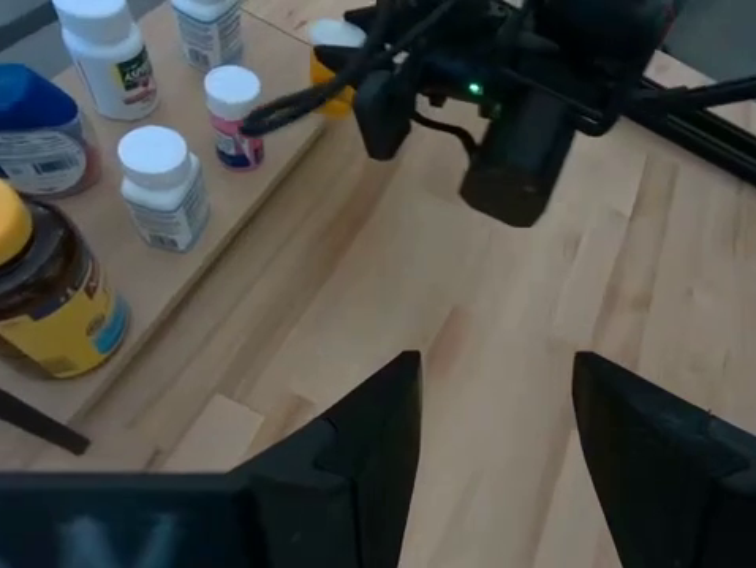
If objects are stored in an array ordered by image column, with index 0 at the left, which gets index 0: the small white bottle seen at 162,182 or the yellow-capped bottle seen at 35,306? -> the yellow-capped bottle
Looking at a see-through print of this image from behind, is the small white bottle seen at 162,182 to the left or right of the yellow-capped bottle seen at 35,306? -> left
If you swept your eyes up from the bottom edge of the picture, which of the small white bottle seen at 162,182 or the yellow-capped bottle seen at 35,306 would you come to first? -> the yellow-capped bottle
